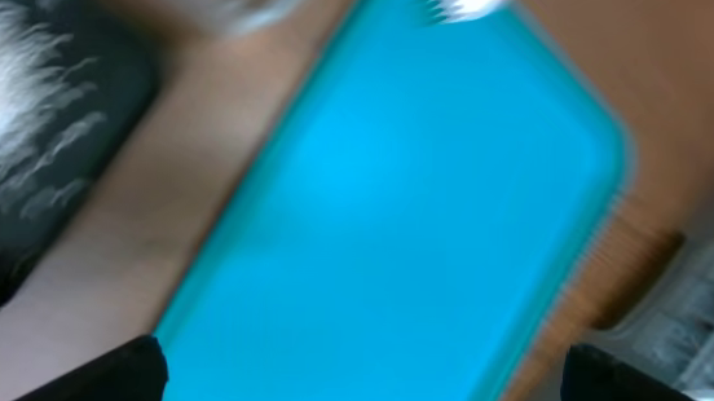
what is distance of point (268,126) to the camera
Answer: about 294 millimeters
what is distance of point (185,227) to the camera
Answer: about 284 millimeters
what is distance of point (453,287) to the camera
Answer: about 370 millimeters
